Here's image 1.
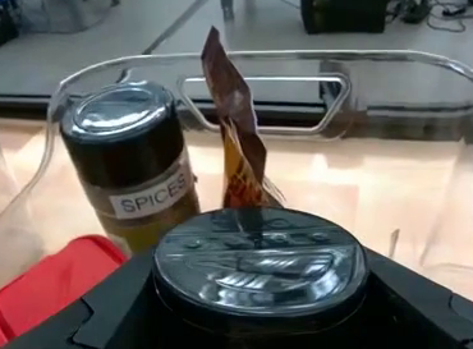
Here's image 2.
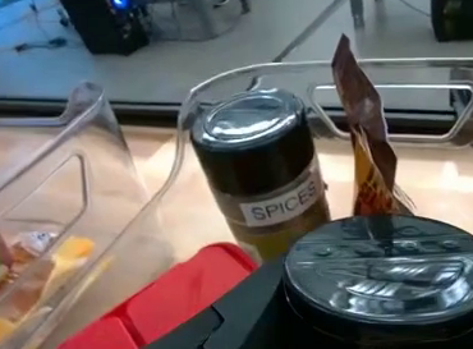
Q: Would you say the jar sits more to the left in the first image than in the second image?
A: yes
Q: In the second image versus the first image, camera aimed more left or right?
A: left
